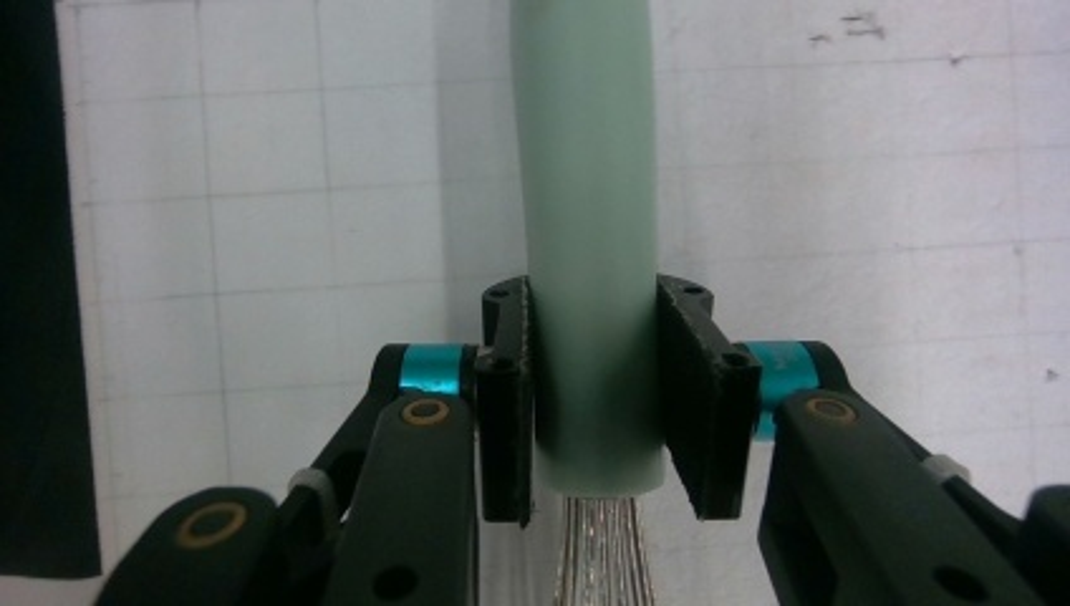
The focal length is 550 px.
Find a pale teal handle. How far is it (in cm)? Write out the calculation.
Location: (581, 39)
Endpoints: (528, 249), (654, 246)
Apparent size = sqrt((654 - 528)**2 + (249 - 246)**2) = 126 px
True size ~ 1.9 cm
Depth = focal length * true size / apparent size = 550 * 1.9 / 126 = 8.3 cm
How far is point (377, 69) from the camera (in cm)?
11.0
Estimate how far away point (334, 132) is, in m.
0.110
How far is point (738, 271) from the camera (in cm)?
11.4
